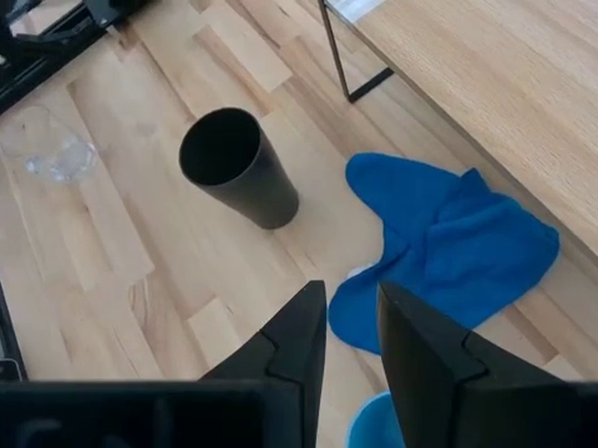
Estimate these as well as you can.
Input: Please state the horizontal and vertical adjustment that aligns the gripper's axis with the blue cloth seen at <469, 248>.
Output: 124 mm to the right, 91 mm down.
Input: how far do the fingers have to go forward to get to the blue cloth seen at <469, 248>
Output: 240 mm.
